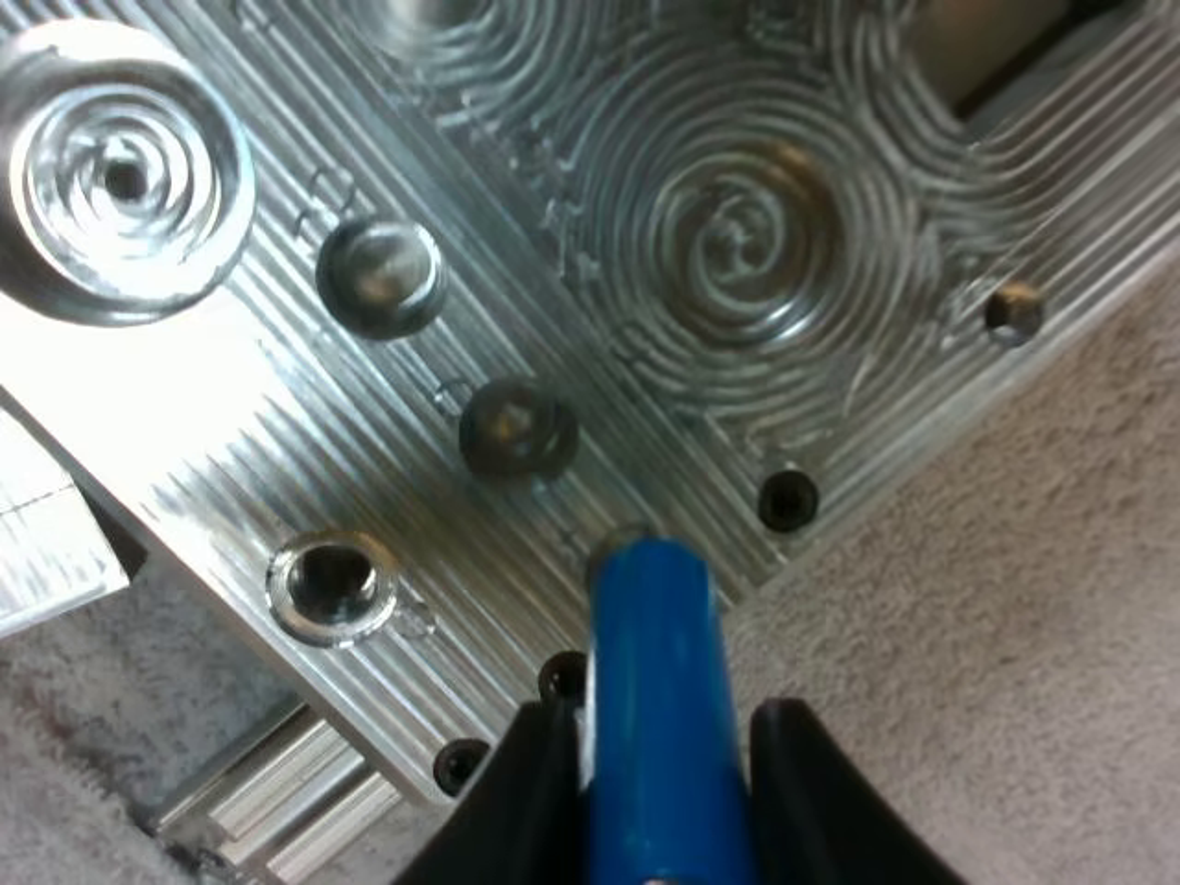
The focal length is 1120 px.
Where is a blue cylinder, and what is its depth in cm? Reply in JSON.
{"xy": [670, 815], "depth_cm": 9.5}
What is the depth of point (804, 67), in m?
0.168
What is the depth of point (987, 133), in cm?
17.6
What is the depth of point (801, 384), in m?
0.179
